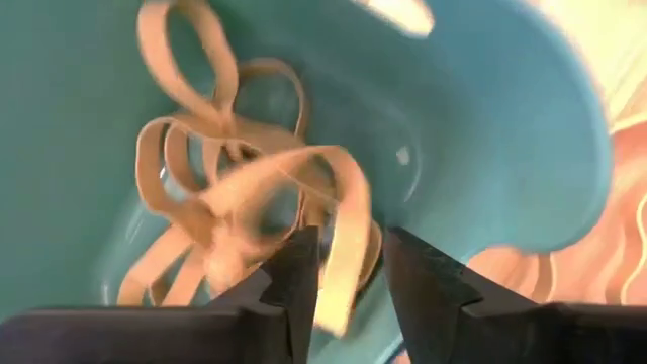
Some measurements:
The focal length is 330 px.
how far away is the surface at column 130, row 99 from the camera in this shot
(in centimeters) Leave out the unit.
16.7
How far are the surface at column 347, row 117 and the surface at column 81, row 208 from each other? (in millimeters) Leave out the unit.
162
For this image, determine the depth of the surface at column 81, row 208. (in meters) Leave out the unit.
0.186
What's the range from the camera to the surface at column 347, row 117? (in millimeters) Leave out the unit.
193
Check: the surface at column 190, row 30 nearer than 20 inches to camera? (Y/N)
Y
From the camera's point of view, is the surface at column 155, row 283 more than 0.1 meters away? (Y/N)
Y
